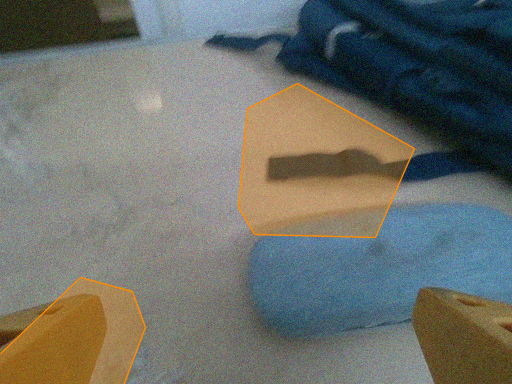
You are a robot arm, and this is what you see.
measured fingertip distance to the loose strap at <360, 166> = 6.5 inches.
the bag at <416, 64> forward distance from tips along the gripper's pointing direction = 7.6 inches.
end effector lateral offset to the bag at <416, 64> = 5.0 inches right.
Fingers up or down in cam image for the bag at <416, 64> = Up.
